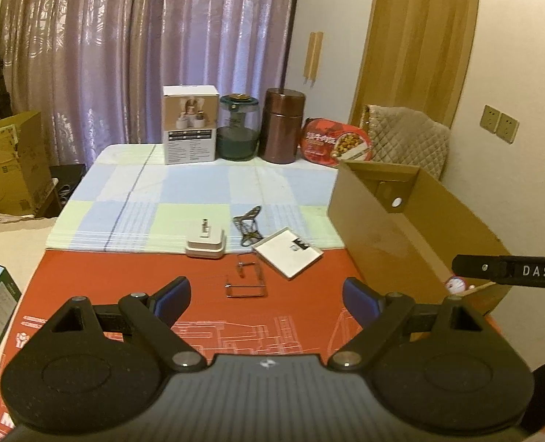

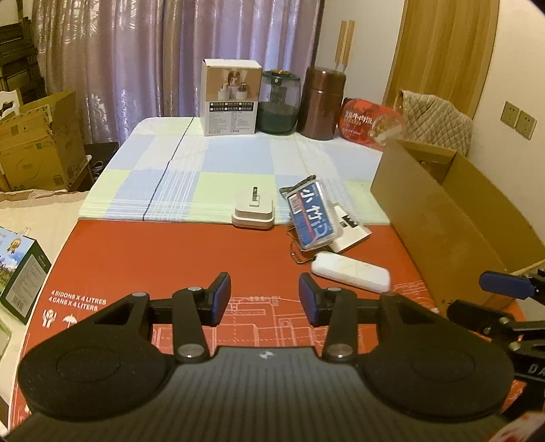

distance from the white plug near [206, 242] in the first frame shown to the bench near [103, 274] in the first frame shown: 6.9 inches.
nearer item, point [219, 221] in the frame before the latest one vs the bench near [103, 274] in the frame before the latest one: The bench near [103, 274] in the frame before the latest one.
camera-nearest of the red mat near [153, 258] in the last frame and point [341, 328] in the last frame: Point [341, 328] in the last frame.
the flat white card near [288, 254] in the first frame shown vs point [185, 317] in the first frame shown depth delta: 4.8 inches.
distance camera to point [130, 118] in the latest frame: 54.6 inches.
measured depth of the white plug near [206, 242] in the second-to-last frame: 16.6 inches.
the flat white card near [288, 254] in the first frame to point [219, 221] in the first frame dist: 5.9 inches.
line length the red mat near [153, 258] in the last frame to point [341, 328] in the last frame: 12.0 inches.
